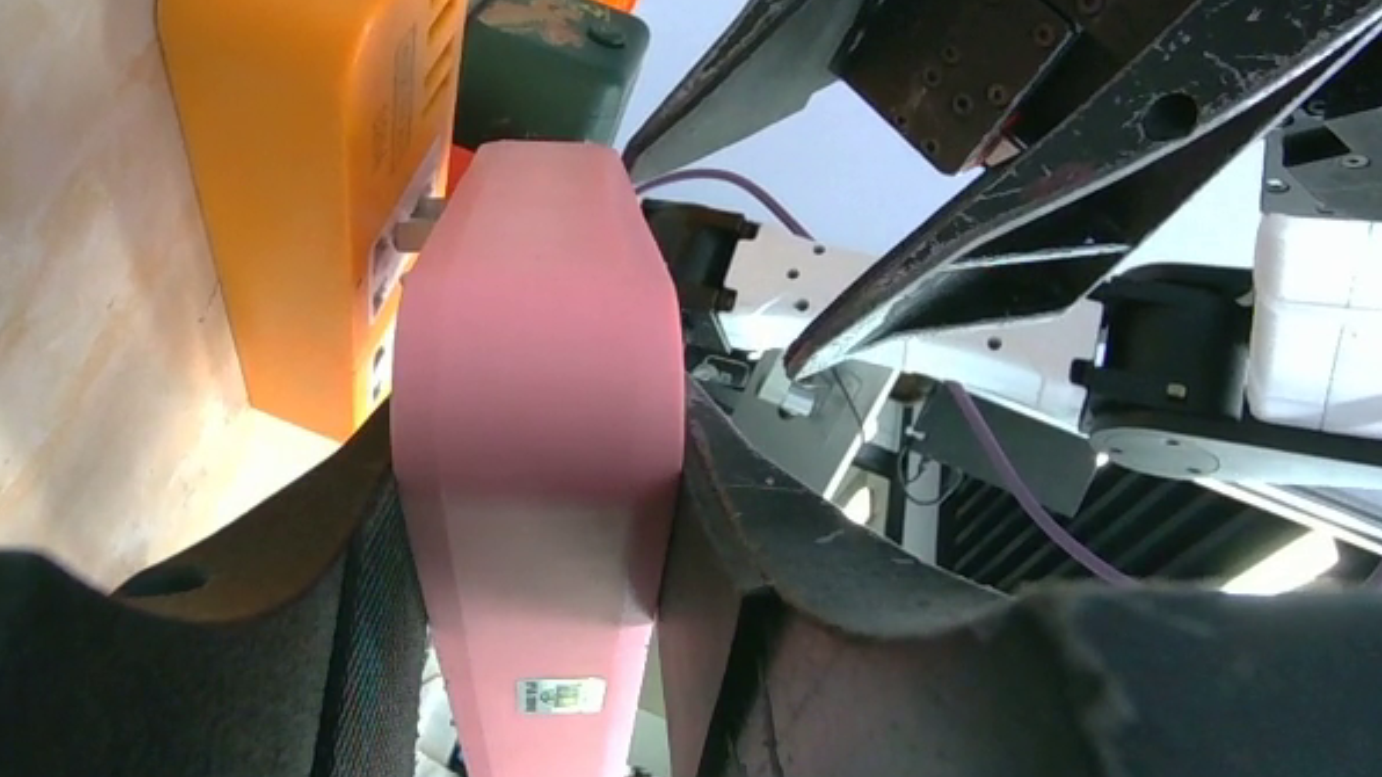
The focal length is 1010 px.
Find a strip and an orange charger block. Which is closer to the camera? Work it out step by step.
Strip: pixel (534, 397), depth ≈ 10.1 cm
Orange charger block: pixel (330, 100), depth ≈ 14.8 cm
Comparison: 10.1 < 14.8
Closer: strip
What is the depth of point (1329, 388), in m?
0.41
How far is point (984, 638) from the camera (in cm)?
4.2
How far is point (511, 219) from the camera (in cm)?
12.3
